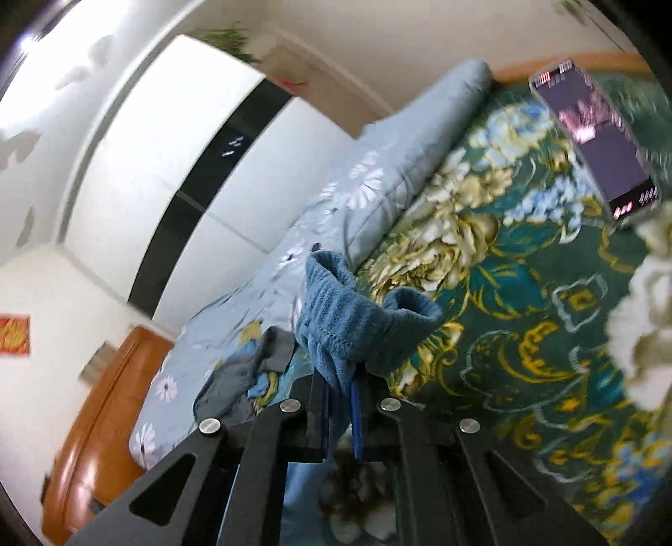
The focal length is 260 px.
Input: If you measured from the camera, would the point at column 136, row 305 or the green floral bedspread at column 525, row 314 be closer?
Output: The green floral bedspread at column 525, row 314
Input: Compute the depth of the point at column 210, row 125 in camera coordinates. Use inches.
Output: 54.2 inches
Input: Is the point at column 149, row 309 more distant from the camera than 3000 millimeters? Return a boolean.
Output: False
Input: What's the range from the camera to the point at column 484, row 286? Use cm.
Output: 24.8 centimeters
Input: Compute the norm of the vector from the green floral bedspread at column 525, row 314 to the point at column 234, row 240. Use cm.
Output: 183.9 centimeters
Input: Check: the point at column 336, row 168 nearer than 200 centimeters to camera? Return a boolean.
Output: True
